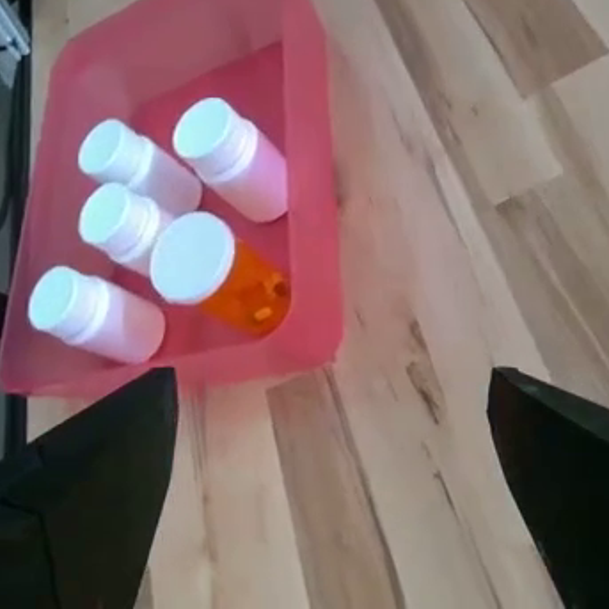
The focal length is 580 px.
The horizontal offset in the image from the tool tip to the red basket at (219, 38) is 5.8 cm to the left.
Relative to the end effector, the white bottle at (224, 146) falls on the left.
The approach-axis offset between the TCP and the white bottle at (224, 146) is 19.7 cm.
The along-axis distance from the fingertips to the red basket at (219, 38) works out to 33.5 cm.
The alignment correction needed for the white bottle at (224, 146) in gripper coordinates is 4.2 cm to the left and 2.2 cm up.
